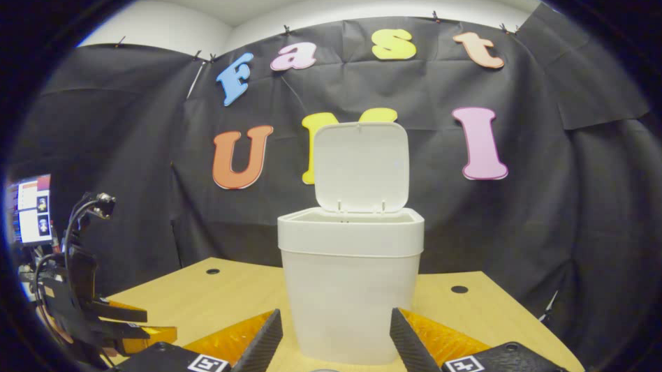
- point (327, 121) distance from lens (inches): 31.5
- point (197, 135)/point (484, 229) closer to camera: point (484, 229)
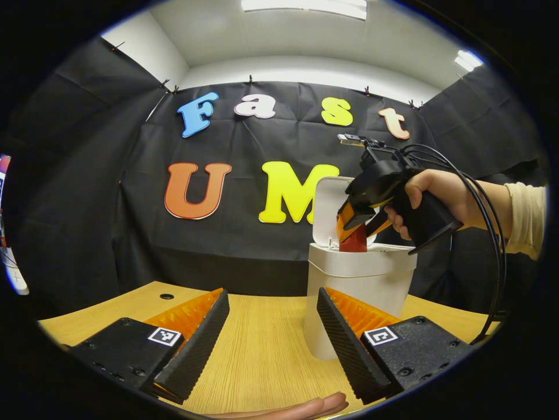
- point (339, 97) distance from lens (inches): 32.2
